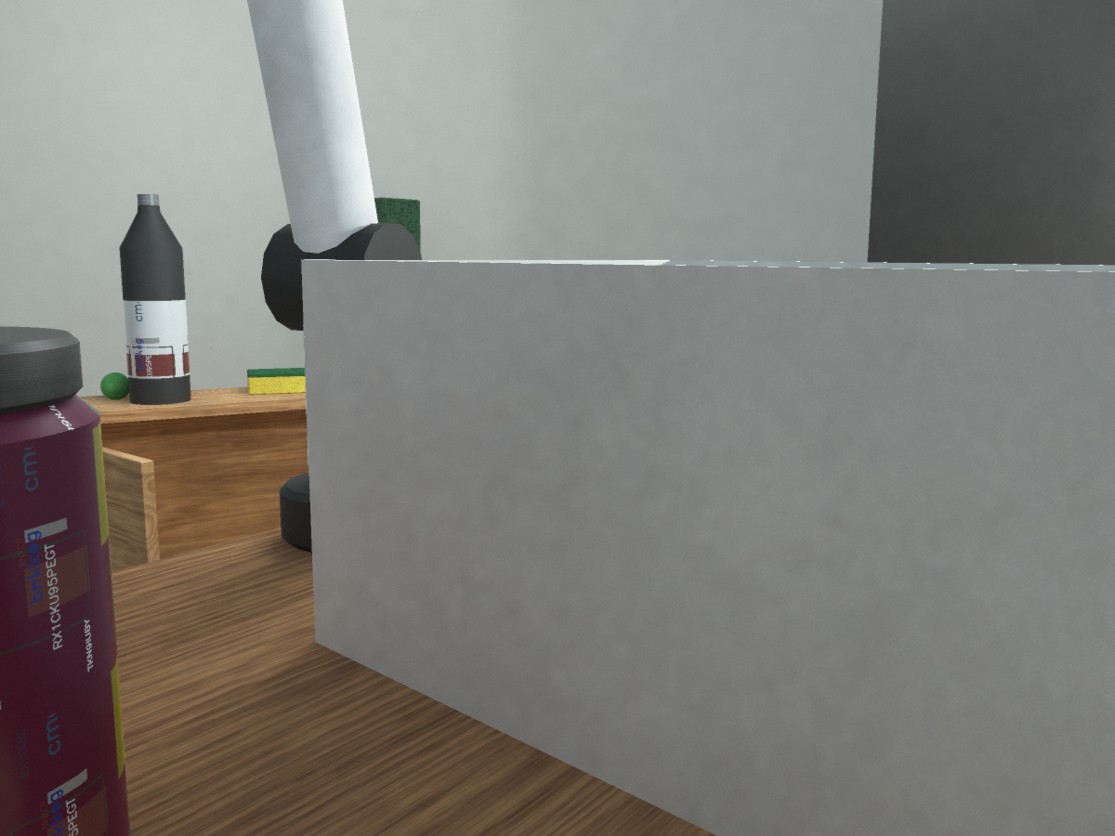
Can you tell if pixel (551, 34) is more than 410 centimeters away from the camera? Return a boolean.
false
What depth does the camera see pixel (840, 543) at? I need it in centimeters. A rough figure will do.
25
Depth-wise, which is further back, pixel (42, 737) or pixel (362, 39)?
pixel (362, 39)
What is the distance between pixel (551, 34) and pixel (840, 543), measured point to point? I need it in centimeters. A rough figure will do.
309
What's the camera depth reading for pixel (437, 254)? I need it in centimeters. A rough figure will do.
299
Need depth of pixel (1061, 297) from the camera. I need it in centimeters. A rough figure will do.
21
